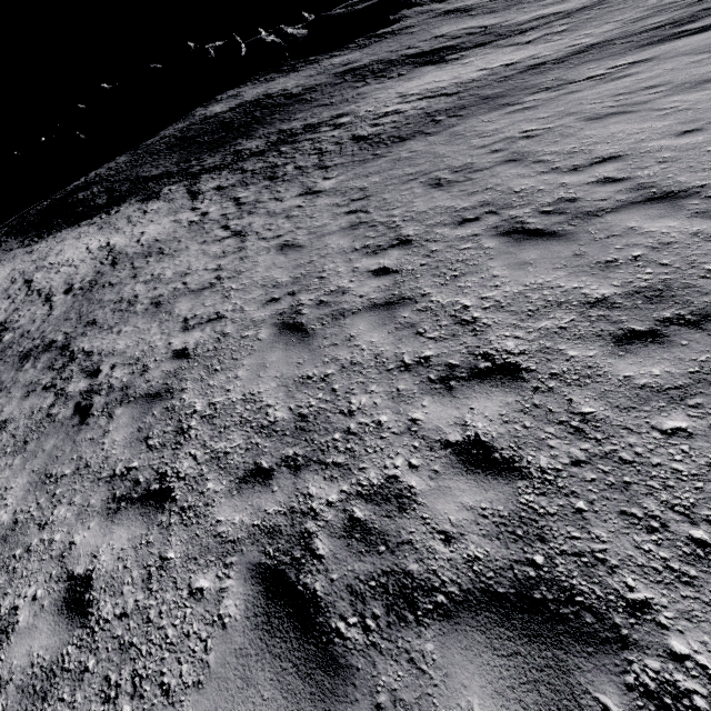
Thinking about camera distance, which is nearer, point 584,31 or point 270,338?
point 270,338

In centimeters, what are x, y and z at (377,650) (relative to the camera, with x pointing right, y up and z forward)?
(14, -196, 236)

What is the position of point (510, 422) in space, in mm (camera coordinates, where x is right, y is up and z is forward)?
(1424, -617, 3266)

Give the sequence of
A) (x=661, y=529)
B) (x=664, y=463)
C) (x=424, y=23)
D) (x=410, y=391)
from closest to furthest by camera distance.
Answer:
(x=661, y=529), (x=664, y=463), (x=410, y=391), (x=424, y=23)

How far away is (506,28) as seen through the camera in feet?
96.6

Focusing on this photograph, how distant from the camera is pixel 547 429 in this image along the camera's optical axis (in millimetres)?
3094

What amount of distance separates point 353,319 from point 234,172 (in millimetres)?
20373

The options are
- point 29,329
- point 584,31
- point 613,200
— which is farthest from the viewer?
point 584,31

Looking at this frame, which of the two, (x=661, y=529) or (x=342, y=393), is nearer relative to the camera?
(x=661, y=529)

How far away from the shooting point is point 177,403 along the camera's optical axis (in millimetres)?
5492

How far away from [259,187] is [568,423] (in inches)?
689

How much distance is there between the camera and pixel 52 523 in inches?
174

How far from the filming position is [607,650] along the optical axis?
6.54 feet

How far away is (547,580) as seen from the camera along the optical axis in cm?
232

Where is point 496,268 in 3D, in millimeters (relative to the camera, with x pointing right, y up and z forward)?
(2072, 1286, 5242)

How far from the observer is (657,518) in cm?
236

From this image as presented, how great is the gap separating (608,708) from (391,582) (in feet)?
4.31

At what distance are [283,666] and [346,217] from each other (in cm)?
922

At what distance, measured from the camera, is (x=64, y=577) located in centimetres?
373

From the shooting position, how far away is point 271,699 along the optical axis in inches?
92.9

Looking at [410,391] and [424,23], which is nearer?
[410,391]

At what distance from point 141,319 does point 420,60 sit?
107ft

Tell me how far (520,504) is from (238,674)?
2.39 metres
